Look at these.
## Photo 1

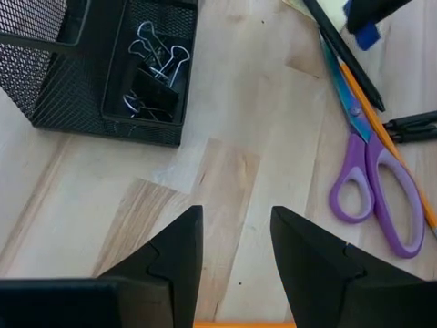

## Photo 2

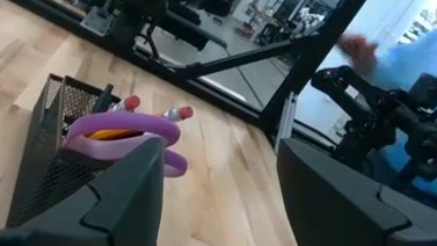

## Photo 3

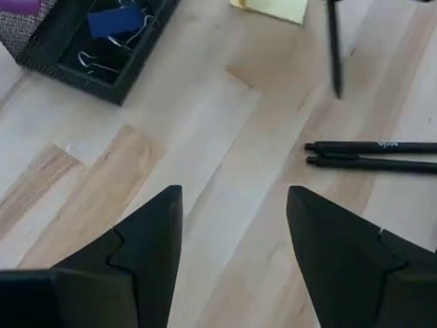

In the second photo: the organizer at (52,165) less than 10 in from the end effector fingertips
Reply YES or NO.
YES.
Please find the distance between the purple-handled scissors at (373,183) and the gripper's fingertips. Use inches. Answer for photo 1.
7.0 in.
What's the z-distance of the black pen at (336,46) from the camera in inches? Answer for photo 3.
13.5 in.
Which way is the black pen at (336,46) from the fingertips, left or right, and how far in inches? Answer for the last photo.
4.7 in to the right.
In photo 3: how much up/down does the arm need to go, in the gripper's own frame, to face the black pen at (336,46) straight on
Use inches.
1.0 in up.
